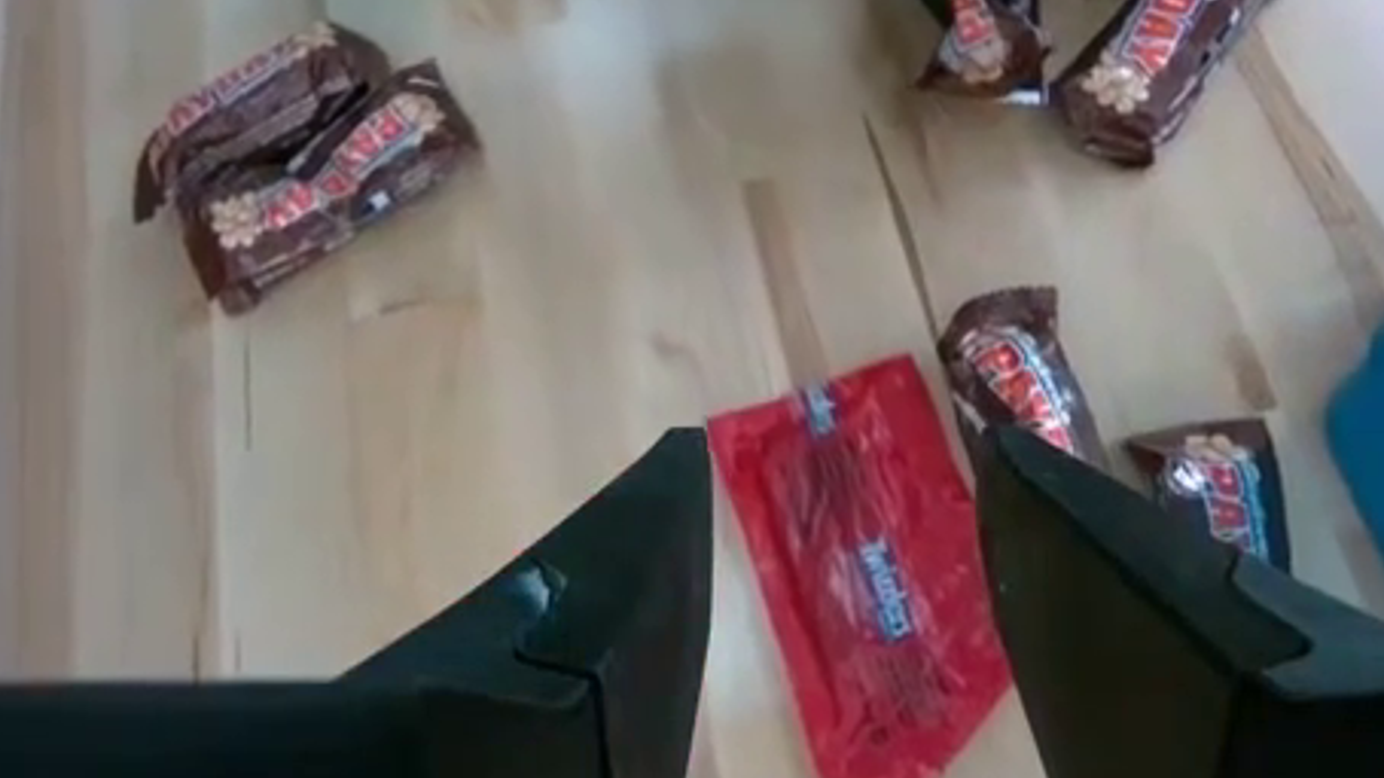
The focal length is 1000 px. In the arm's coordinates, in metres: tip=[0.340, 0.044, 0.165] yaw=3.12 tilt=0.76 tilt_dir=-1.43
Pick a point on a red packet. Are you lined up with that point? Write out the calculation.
Red packet: pixel (855, 565)
Spot straight below the gripper: (913, 621)
Error right in the image ≈ -0.015 m
Error up in the image ≈ 0.015 m
Image right, in the arm's axes = (cos(yaw), sin(yaw)) = (cos(3.12), sin(3.12)) = (-1.000, 0.022)
Image up, in the arm's axes = (-sin(yaw), cos(yaw)) = (-0.022, -1.000)
Move = error right × image right + error up × image up = -0.015 × (-1.000, 0.022) + 0.015 × (-0.022, -1.000) = (0.015, -0.015) m
Goal = tip + move = (0.340, 0.044) + (0.015, -0.015) = (0.355, 0.029) m
Distance to move = √(0.015² + (-0.015)²) = 0.021 m
Lined up (within 0.02 m)? 0.021 ≥ 0.02, so no
